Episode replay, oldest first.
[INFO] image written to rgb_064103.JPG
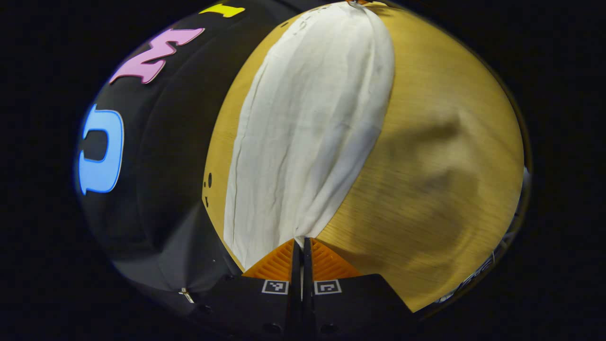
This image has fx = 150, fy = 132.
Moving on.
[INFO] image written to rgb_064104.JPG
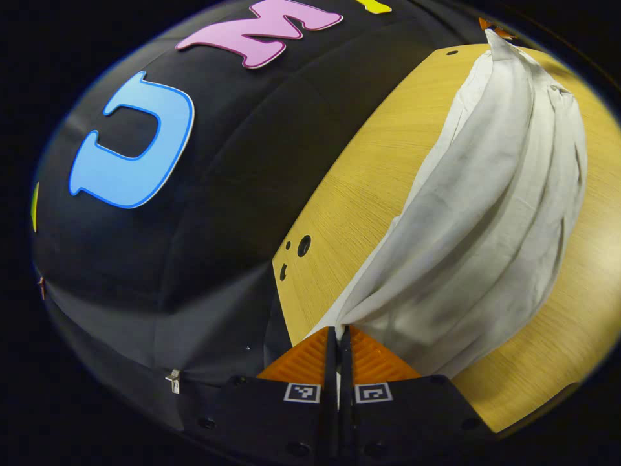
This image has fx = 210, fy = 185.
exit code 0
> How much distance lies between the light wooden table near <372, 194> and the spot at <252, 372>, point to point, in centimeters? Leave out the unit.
66.1
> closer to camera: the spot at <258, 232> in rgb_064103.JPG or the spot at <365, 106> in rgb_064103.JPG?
spot at <365, 106> in rgb_064103.JPG
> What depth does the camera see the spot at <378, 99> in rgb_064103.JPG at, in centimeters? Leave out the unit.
9.6
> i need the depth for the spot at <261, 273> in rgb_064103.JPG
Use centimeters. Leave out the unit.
7.5
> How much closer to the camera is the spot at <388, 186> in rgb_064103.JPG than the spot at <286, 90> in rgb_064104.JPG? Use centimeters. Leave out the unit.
25.4
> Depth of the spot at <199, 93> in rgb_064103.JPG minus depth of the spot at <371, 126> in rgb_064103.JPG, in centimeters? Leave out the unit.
28.6
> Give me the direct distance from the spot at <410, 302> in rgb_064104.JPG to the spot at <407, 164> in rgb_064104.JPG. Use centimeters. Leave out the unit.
25.8
